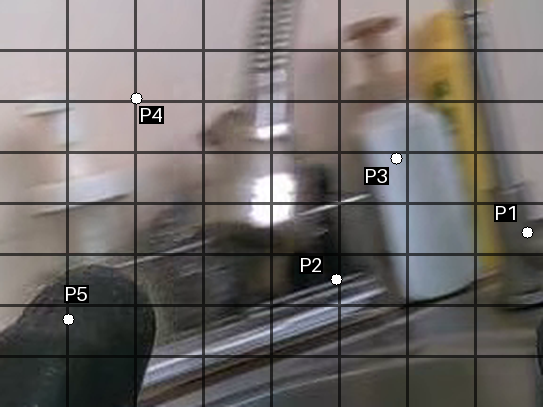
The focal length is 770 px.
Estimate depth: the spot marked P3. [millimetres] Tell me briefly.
About 495 millimeters.
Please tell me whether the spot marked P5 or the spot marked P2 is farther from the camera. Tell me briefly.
The spot marked P2, it's more distant.
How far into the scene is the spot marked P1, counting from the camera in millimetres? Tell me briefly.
Roughly 453 millimeters.
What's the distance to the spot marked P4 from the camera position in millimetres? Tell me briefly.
Looks like 504 millimeters.
